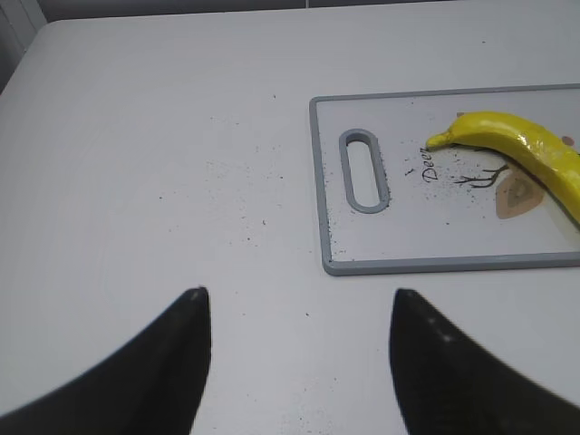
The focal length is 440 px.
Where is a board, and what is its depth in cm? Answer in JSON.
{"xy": [456, 207], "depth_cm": 40.3}
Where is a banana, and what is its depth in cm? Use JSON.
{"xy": [518, 138], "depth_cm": 41.3}
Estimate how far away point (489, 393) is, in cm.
7.7
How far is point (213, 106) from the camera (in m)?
0.51
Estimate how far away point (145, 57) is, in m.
0.57
